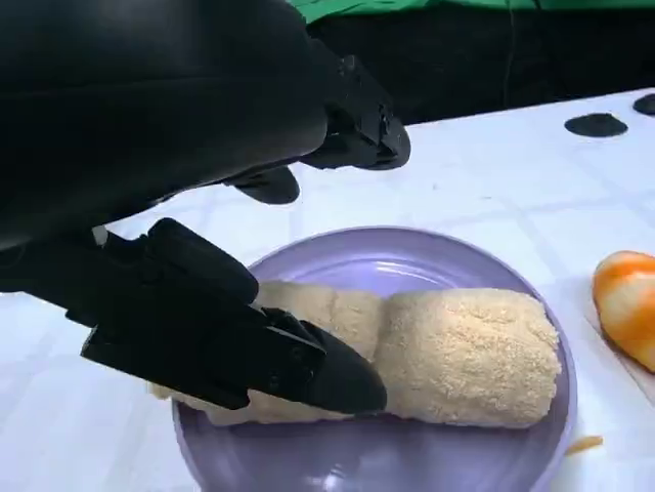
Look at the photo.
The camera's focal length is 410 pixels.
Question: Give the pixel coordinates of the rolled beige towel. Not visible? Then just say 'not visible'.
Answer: (461, 354)

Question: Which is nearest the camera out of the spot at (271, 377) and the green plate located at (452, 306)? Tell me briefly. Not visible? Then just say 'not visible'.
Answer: not visible

